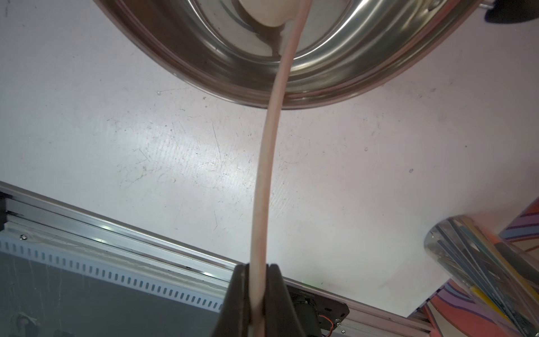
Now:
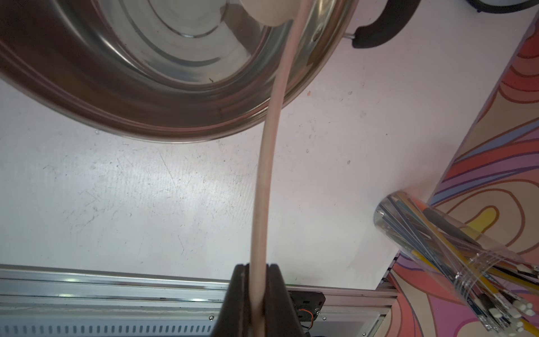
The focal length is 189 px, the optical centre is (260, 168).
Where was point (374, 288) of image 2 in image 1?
[405, 316]
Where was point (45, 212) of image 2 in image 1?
[102, 162]
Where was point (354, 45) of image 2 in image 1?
[492, 16]
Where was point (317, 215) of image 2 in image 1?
[360, 222]
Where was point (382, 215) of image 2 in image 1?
[438, 238]
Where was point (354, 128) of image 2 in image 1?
[427, 133]
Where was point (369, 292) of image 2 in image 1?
[398, 318]
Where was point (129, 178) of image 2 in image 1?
[180, 144]
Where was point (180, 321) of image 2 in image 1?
[200, 293]
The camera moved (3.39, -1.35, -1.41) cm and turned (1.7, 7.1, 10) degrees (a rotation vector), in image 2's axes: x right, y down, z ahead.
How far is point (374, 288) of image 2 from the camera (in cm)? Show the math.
Match in image 1: (405, 316)
Lens distortion: small, but non-square pixels can throw off triangulation
Depth ≈ 42.7 cm
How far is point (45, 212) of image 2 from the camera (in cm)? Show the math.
Match in image 1: (102, 162)
Lens distortion: small
Corrected for the turn = (102, 162) rotated by (-1.7, -7.1, -10) degrees = (59, 200)
Parallax in x = 59 - 45 = 14 px
Pixels from centre = 59 - 260 = -201 px
Depth = (focal length × move right - pixels from centre × move ahead) / parallax = (189 × 3.39 - (-201) × (-1.41)) / 14 = (640.71 - 283.41) / 14 = 357.3 / 14 = 25.5 cm
